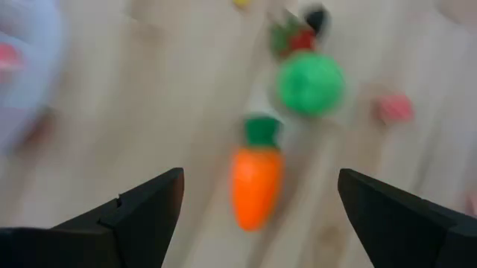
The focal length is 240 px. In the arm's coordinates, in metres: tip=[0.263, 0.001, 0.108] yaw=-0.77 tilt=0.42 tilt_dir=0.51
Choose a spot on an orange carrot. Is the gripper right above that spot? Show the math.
Orange carrot: pixel (257, 167)
Where the gripper would land: (241, 166)
Gap right in the picture ≈ 0.011 m
Gap up in the picture ≈ 0.000 m
Picture right, in the arm's axes = (cos(yaw), sin(yaw)) = (cos(-0.77), sin(-0.77)) = (0.718, -0.696)
Picture up, in the arm's axes = (-sin(yaw), cos(yaw)) = (0.696, 0.718)
Move = gap right · picture right + gap up · picture up = 0.011 · (0.718, -0.696) + 0.000 · (0.696, 0.718) = (0.008, -0.008) m
Target = tip + move = (0.263, 0.001) + (0.008, -0.008) = (0.271, -0.007) m
Distance to move = √(0.008² + (-0.008)²) = 0.011 m
Lined up (within 0.02 m)? 0.011 < 0.02, so yes
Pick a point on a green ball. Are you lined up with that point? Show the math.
Green ball: pixel (310, 74)
Where the gripper would land: (241, 166)
Gap right in the picture ≈ 0.052 m
Gap up in the picture ≈ 0.071 m
Picture right, in the arm's axes = (cos(yaw), sin(yaw)) = (cos(-0.77), sin(-0.77)) = (0.718, -0.696)
Picture up, in the arm's axes = (-sin(yaw), cos(yaw)) = (0.696, 0.718)
Move = gap right · picture right + gap up · picture up = 0.052 · (0.718, -0.696) + 0.071 · (0.696, 0.718) = (0.087, 0.015) m
Target = tip + move = (0.263, 0.001) + (0.087, 0.015) = (0.350, 0.016) m
Distance to move = √(0.087² + 0.015²) = 0.088 m
Lined up (within 0.02 m)? 0.088 ≥ 0.02, so no
